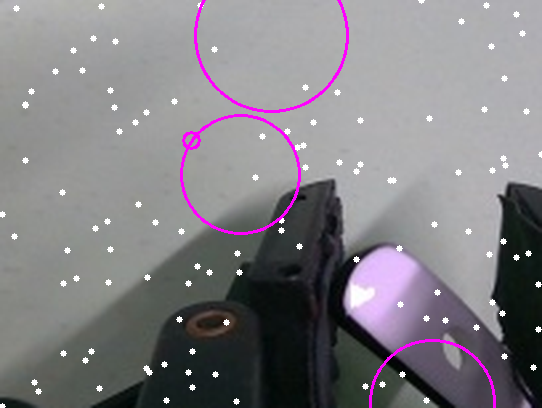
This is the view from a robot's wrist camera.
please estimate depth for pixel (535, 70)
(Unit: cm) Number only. 15.6
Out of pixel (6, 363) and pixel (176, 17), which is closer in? pixel (6, 363)
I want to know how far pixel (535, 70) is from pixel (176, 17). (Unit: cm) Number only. 10.0
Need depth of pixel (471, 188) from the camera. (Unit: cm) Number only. 13.0
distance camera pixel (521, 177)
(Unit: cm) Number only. 13.8
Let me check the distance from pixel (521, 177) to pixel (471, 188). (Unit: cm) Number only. 1.8
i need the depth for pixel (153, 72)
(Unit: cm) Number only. 11.6
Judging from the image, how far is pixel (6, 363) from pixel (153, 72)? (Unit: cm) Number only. 5.7
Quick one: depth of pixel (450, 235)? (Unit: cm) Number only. 12.3
